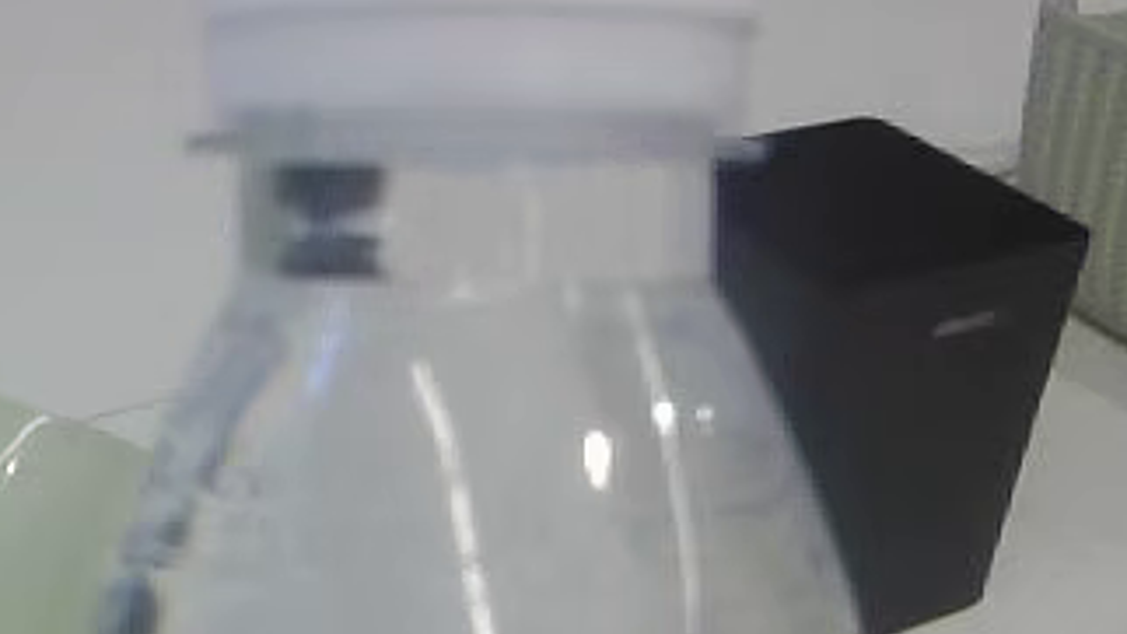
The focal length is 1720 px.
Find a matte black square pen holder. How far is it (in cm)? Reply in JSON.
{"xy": [897, 285], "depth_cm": 35.1}
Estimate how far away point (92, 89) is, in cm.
68.0
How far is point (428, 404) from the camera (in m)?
0.089
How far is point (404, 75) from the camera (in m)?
0.087
